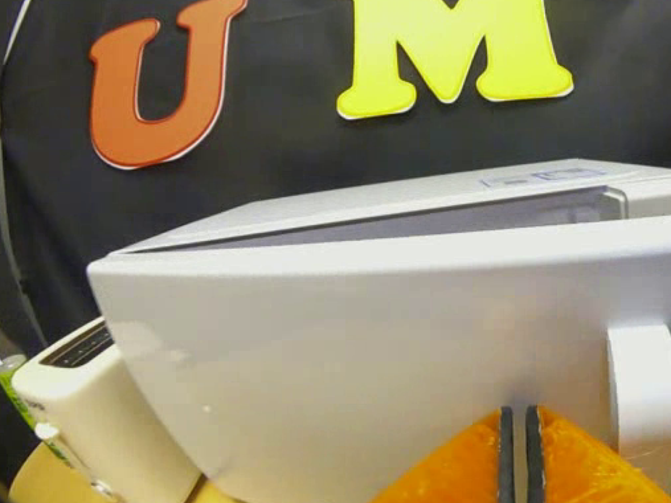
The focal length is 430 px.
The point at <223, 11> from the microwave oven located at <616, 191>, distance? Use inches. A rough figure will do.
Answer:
26 inches
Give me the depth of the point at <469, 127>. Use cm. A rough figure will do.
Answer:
55 centimeters
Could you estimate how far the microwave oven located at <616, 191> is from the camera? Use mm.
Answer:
179 millimeters
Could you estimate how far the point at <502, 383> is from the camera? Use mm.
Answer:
133 millimeters
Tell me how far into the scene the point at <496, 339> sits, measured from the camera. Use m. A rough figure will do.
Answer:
0.13 meters
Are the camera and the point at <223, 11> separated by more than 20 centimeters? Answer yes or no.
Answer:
Yes
